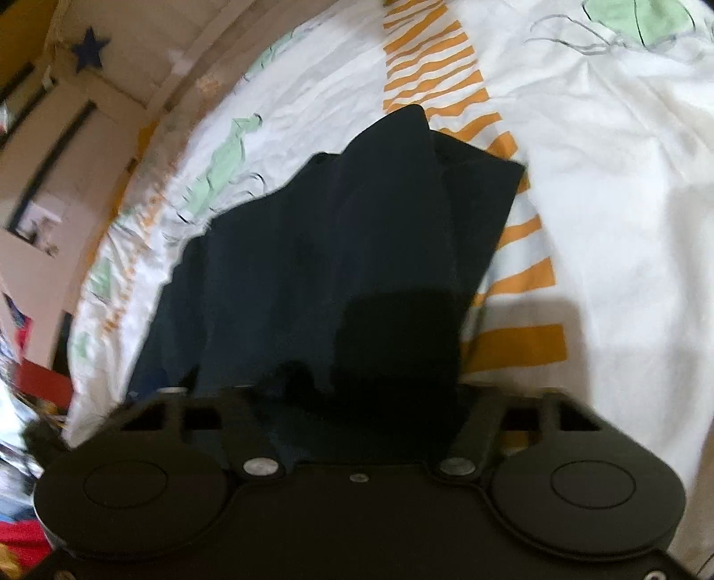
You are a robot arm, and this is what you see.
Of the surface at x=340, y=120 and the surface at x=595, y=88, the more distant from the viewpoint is the surface at x=340, y=120.
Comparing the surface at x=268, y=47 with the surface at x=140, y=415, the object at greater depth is the surface at x=268, y=47.
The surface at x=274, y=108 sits 46.6 centimeters from the camera.
